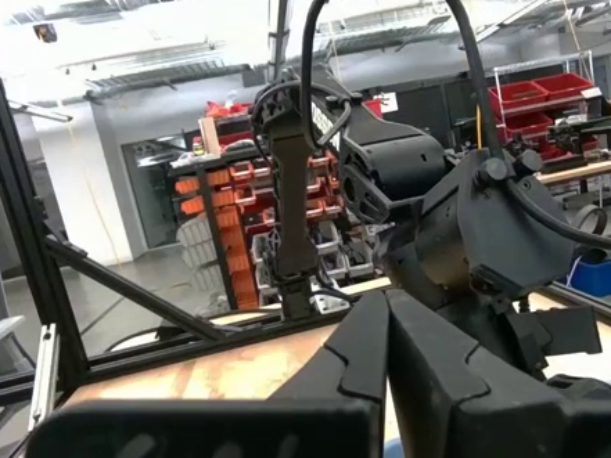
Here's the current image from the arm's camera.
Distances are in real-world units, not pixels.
Input: Can you estimate how far pixel (581, 143) is from pixel (572, 139)?
Output: Close to 0.06 m.
Input: Can you estimate how far pixel (466, 396) is from pixel (74, 112)?
Output: Close to 5.40 m.
Input: Can you estimate how far pixel (517, 4) is from pixel (15, 28)?
Output: Close to 4.52 m.
Input: I need to know: is pixel (517, 4) nearer the camera than pixel (581, 143) is? Reply YES or NO.
Output: NO
Input: Let me know the depth of pixel (15, 28).
Output: 3.66 m.
